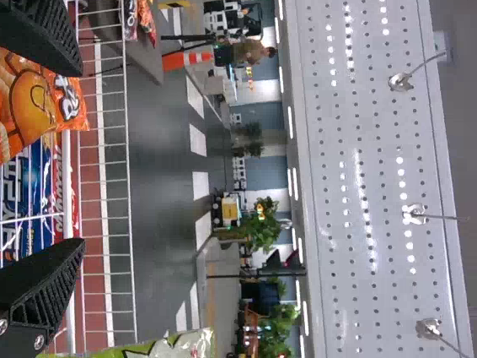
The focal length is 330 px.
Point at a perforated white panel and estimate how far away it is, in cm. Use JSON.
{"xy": [371, 167], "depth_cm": 44.6}
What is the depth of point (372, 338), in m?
0.429
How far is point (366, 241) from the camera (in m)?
0.440
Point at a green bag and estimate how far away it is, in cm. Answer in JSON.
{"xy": [186, 346], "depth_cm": 44.5}
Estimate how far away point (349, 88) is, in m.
0.454
